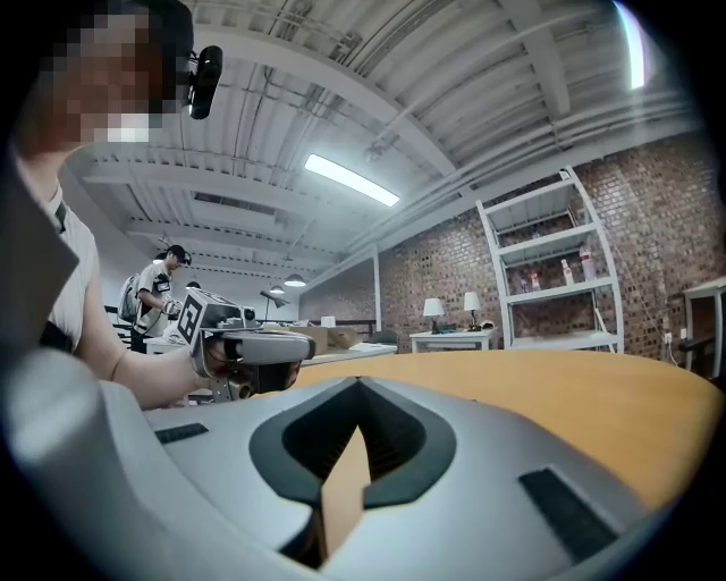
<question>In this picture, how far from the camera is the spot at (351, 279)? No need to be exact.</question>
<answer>approx. 13 feet</answer>
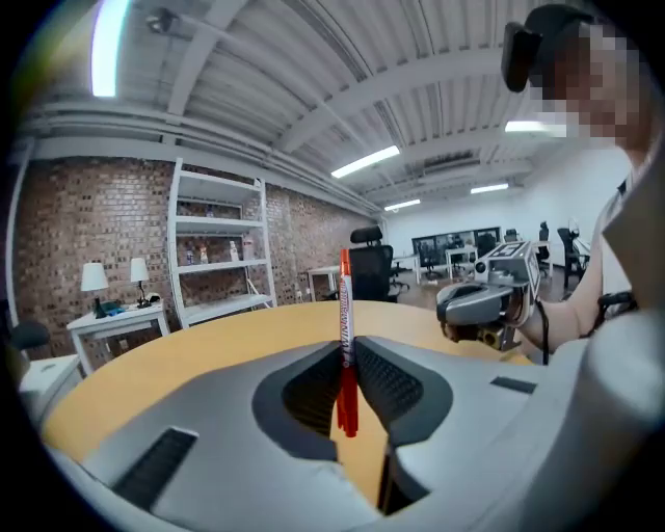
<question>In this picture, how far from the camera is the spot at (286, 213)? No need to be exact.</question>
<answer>approx. 9 feet</answer>
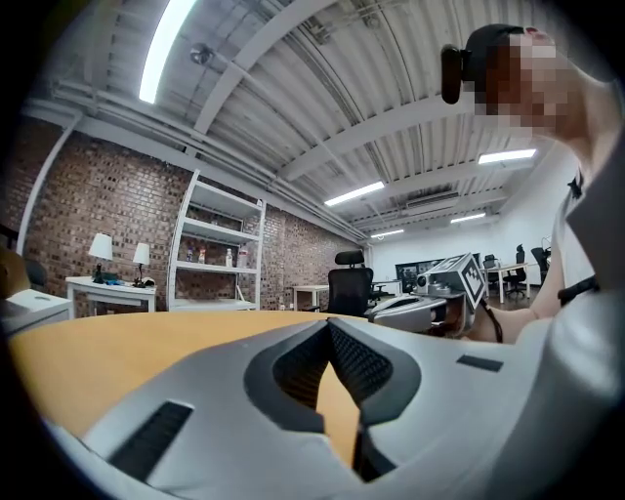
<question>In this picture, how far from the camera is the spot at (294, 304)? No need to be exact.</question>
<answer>approx. 10 feet</answer>
